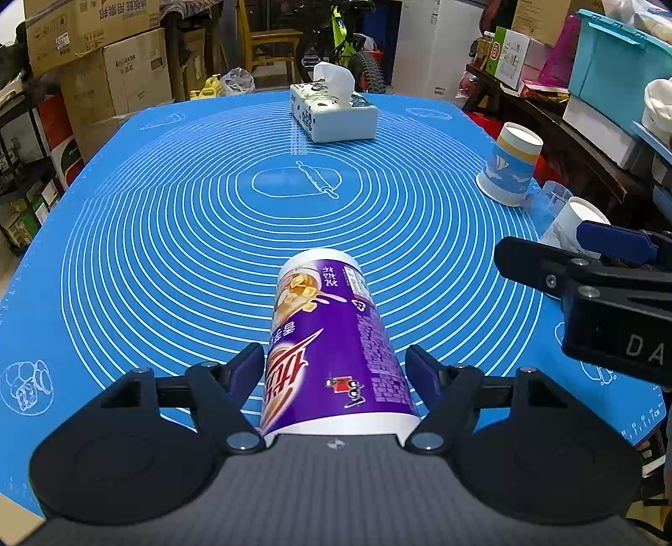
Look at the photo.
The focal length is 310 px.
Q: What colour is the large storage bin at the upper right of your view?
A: The storage bin is teal.
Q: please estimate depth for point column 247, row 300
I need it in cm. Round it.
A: Looking through the camera, point column 247, row 300 is about 22 cm away.
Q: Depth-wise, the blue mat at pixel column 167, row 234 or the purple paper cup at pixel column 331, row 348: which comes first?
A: Between the purple paper cup at pixel column 331, row 348 and the blue mat at pixel column 167, row 234, the nearer to the camera turns out to be the purple paper cup.
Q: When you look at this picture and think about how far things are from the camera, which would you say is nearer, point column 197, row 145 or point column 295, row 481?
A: Between point column 197, row 145 and point column 295, row 481, the lens is nearest to point column 295, row 481.
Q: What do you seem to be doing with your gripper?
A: Grasping a paper cup
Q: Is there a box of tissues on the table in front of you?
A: Yes, there is a tissue box near the far edge of the table.
